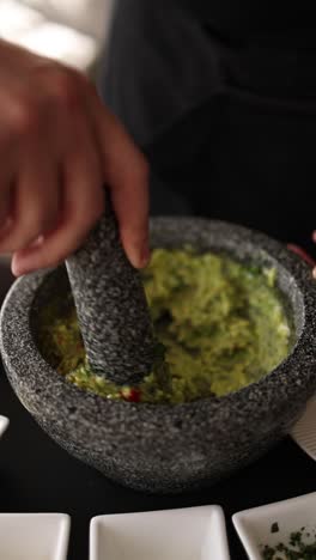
Width of the stone pestle near [111, 305] please. A rough figure will do. Answer: About 38 mm
Tell me the distance from the camera to the stone pestle near [111, 305]. A rough figure will do. Answer: About 622 mm
